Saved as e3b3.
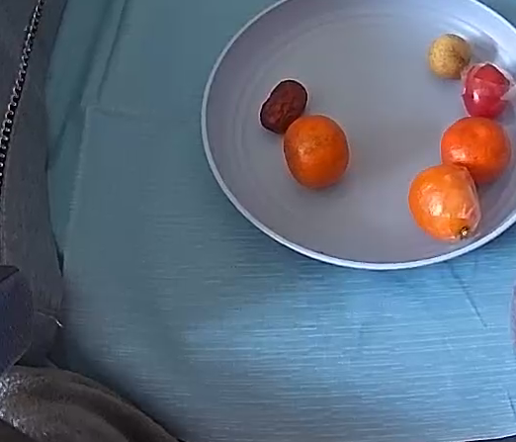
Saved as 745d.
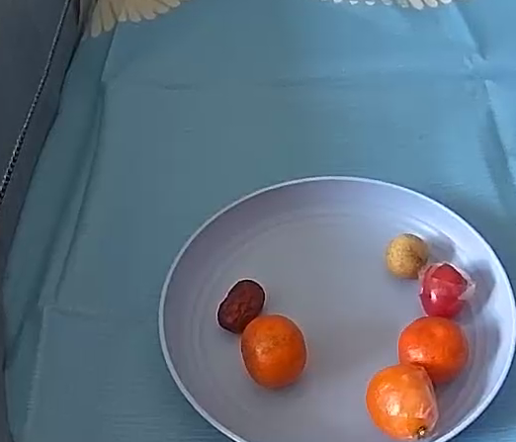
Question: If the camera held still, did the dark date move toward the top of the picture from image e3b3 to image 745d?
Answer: no

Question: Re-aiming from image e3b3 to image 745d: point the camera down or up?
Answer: up

